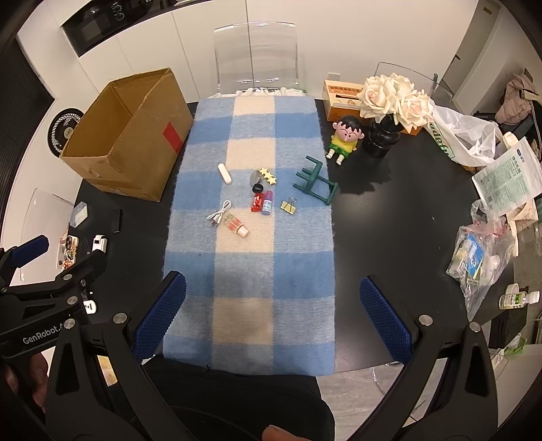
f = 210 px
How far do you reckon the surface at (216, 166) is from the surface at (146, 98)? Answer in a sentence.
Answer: The actual distance between the surface at (216, 166) and the surface at (146, 98) is close to 25.3 cm.
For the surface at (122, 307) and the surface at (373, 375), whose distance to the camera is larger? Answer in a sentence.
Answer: Between the surface at (122, 307) and the surface at (373, 375), the more distant from the lens is the surface at (373, 375).
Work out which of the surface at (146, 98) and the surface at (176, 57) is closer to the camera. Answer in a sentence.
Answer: For the surface at (146, 98) versus the surface at (176, 57), closer to the camera is the surface at (146, 98).
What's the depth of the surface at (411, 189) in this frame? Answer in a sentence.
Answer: The distance between the camera and the surface at (411, 189) comes out to 49.2 cm.
